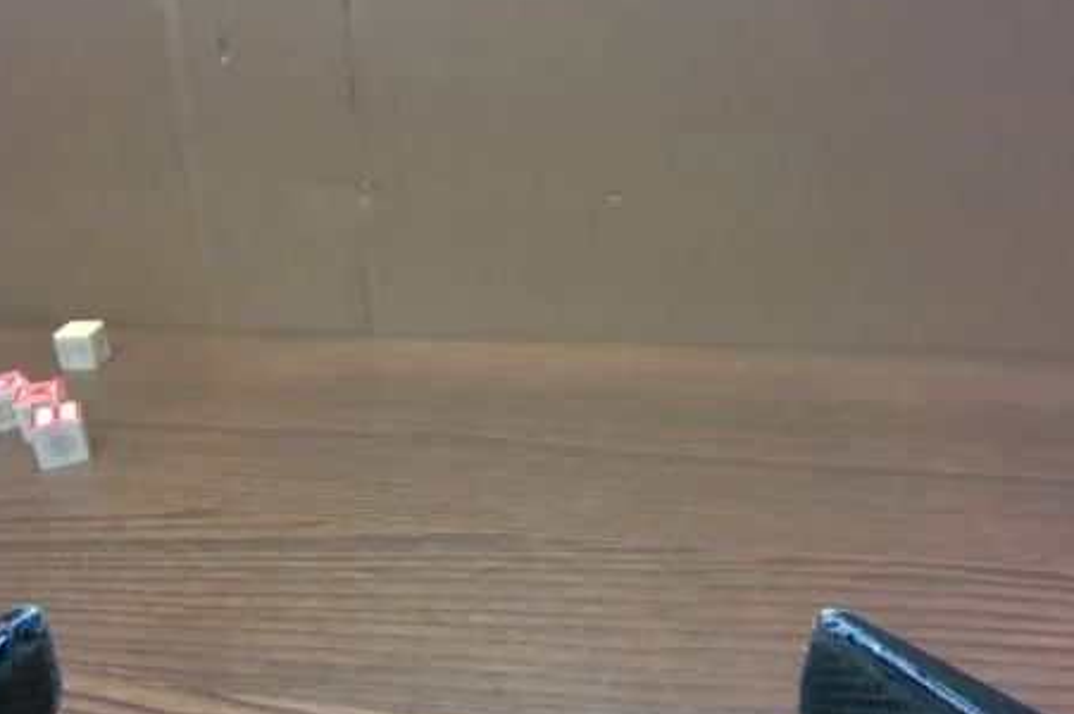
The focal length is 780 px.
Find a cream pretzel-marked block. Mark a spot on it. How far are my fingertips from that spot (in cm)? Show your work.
Where the fingertips would meet: pixel (422, 651), depth ≈ 9.5 cm
Cream pretzel-marked block: pixel (58, 429), depth ≈ 47.9 cm
Ahead = object depth - fingertip depth = 47.9 - 9.5 = 38.4 cm
Right of the fingertips ≈ -22.8 cm
Down from the fingertips ≈ 0.4 cm
Straight-line distance = √(ahead² + right² + down²) = √(38.4² + (-22.8)² + 0.4²) = 44.7 cm
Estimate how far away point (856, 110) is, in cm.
51.6
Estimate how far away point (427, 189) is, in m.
0.594
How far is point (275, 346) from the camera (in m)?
0.647
